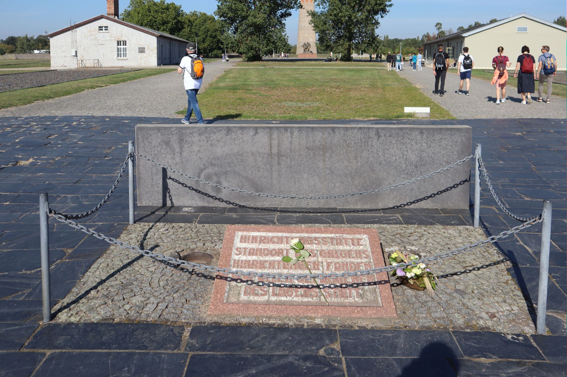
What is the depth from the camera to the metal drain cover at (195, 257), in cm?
535.5
